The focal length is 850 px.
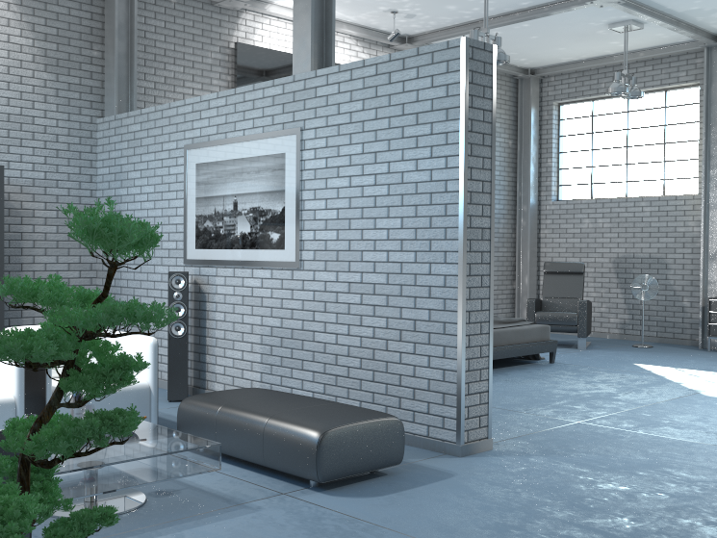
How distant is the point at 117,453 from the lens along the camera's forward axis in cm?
382

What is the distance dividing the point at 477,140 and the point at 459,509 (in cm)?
223

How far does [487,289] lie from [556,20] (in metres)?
6.13

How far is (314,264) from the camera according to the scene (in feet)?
19.8

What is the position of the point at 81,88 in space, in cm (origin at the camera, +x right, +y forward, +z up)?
(-268, 813, 175)

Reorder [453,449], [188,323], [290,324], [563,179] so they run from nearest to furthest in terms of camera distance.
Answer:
[453,449] < [290,324] < [188,323] < [563,179]

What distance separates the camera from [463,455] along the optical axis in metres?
5.15

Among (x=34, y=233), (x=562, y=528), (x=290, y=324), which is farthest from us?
(x=34, y=233)

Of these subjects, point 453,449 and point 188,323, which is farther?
point 188,323

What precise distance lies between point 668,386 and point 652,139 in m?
5.22

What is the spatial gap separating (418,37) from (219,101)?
15.9 ft

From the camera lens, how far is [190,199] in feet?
23.3

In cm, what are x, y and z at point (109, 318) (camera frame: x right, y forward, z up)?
(-55, 185, -11)

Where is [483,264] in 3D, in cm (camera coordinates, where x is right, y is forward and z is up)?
(76, 526, 3)

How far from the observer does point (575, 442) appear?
5611 millimetres

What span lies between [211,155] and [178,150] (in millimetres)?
509

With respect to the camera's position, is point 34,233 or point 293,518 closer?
point 293,518

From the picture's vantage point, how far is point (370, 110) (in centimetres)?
565

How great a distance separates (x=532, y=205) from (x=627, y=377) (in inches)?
195

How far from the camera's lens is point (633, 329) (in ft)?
40.0

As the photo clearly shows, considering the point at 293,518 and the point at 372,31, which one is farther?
the point at 372,31

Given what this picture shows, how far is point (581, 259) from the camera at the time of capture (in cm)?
1276

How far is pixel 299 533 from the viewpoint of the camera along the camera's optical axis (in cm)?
369
